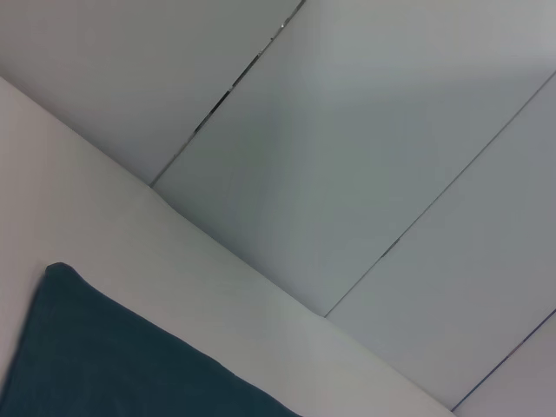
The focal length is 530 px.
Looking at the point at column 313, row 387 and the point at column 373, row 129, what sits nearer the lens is the point at column 313, row 387.
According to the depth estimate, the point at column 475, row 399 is 43.1 inches from the camera.
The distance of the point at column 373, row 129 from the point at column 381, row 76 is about 3.3 inches.
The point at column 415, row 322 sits 40.0 inches from the camera.
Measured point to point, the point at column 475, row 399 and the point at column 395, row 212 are 18.3 inches apart.
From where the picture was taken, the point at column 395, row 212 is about 36.4 inches away.
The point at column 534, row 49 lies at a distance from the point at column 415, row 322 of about 20.5 inches.
